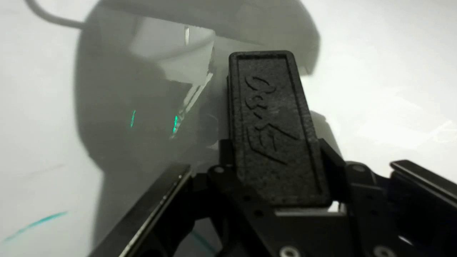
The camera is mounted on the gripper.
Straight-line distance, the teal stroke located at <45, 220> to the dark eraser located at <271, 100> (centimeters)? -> 14.7
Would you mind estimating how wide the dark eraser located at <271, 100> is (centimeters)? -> 4.9
